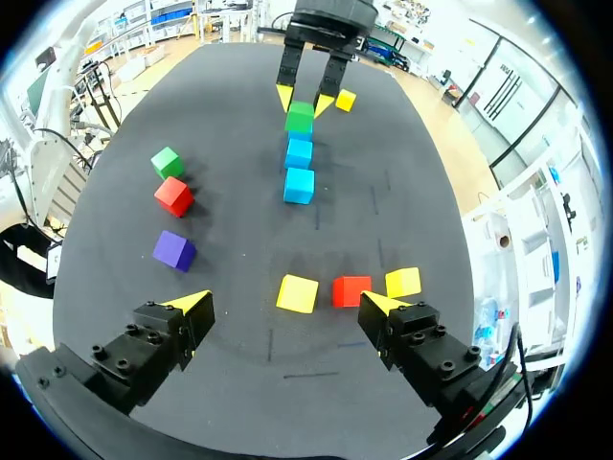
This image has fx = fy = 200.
The direct distance between the small green cube seen at (167, 162) and the purple cube seen at (175, 251) works out to 11.4 cm.
The depth of the purple cube seen at (175, 251) is 16.6 cm.
The breadth of the yellow cube seen at (299, 291) is about 3.3 cm.
